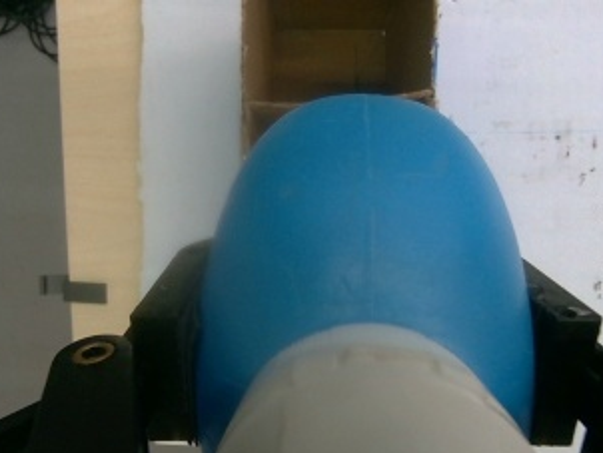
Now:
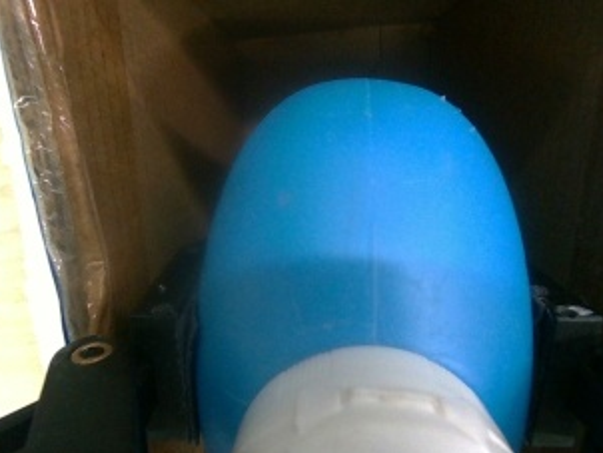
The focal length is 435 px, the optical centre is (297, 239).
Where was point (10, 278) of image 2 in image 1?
[127, 270]
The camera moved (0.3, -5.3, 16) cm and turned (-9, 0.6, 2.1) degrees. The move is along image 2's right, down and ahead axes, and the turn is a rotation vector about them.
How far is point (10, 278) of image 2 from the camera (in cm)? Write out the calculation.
Match in image 1: (127, 270)
Lens distortion: small
Without the rotation = (127, 270) rotated by (9, -0.6, -2.1) degrees = (122, 208)
Disparity in x = 122 - 10 = 112 px
Pixels from centre = 122 - 297 = -175 px
Depth = (focal length · move right - pixels from centre · move ahead) / disparity = (435 · 0.3 - (-175) · 16) / 112 = (130.5 - (-2800)) / 112 = 2930.5 / 112 = 26.2 cm
